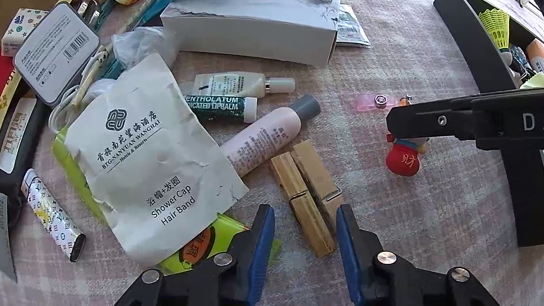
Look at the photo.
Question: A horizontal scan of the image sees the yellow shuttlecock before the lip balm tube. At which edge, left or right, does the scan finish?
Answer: left

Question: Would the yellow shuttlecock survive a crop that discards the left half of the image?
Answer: yes

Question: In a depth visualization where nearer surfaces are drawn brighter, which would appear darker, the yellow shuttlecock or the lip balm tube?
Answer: the yellow shuttlecock

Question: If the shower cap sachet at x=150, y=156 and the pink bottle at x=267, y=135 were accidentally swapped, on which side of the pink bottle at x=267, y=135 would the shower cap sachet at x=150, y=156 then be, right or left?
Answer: right

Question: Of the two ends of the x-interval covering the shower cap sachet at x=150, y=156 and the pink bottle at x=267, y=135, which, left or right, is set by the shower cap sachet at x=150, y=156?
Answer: left

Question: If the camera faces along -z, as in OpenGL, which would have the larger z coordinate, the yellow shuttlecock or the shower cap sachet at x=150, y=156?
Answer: the shower cap sachet

